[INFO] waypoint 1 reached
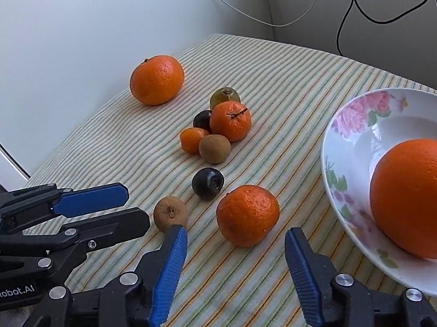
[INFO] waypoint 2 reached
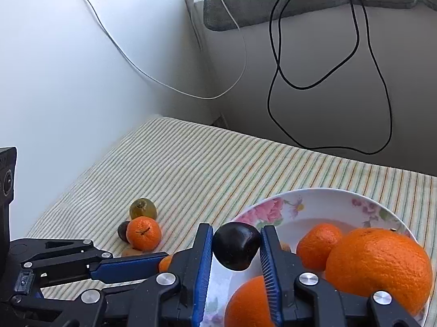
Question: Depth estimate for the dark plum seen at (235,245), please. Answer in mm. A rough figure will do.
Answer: about 109 mm

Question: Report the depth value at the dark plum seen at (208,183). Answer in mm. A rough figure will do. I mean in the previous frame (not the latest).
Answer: about 178 mm

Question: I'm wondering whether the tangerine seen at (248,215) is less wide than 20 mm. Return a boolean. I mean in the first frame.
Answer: false

